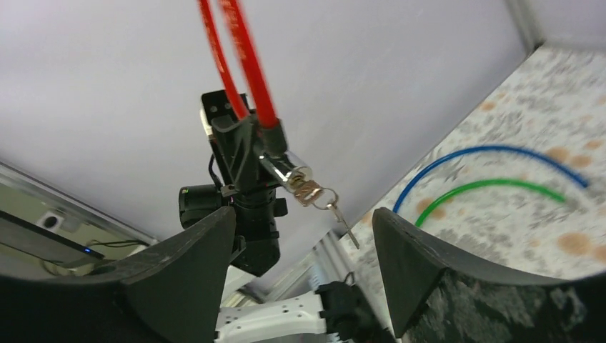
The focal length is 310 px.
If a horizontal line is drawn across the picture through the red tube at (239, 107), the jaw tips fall below it.
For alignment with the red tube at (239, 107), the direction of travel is left.
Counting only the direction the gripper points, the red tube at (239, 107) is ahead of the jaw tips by 17.6 cm.
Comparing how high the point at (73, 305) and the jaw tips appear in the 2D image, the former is lower.
